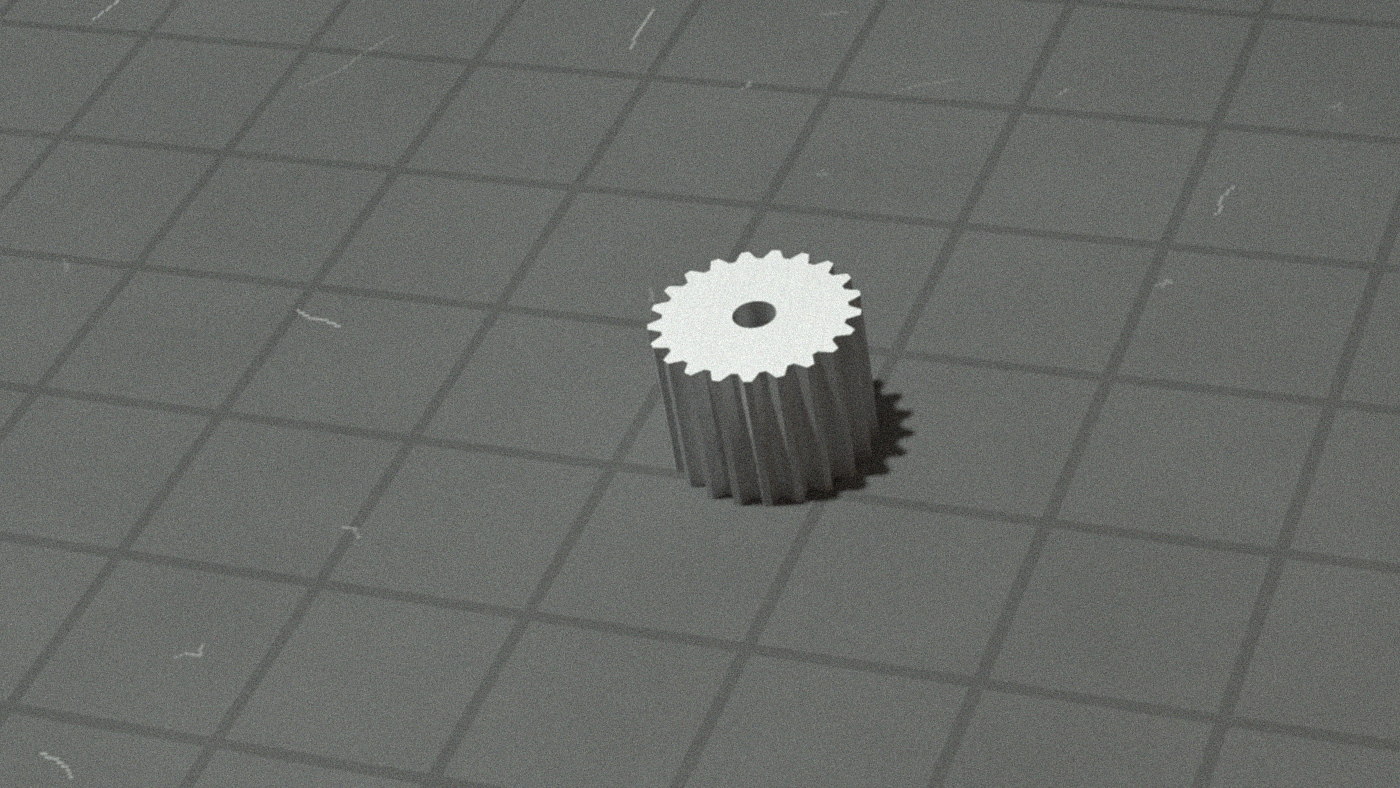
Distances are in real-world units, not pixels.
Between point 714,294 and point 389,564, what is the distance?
0.057 meters

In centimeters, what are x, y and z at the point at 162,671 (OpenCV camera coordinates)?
(-7.0, 3.6, 43.4)

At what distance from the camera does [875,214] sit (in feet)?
1.613

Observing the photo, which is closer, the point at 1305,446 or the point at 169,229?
the point at 1305,446

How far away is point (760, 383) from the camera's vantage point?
431 mm

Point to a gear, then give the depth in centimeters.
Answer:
(764, 377), 43.1 centimeters

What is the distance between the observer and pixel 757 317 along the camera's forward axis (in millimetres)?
444

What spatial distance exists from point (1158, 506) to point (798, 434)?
0.048 m

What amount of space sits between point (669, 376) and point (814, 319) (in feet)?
0.068

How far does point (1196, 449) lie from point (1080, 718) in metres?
0.052

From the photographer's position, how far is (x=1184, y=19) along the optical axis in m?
0.521

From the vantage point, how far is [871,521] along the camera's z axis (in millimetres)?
437

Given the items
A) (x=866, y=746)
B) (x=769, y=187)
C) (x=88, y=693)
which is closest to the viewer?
(x=866, y=746)

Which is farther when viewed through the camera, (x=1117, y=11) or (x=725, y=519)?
(x=1117, y=11)

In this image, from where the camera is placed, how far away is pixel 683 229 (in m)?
0.496

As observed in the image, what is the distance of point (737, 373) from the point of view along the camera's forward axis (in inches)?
16.96

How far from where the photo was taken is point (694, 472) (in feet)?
1.464

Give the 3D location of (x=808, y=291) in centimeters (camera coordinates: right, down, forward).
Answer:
(1.5, -1.4, 44.3)
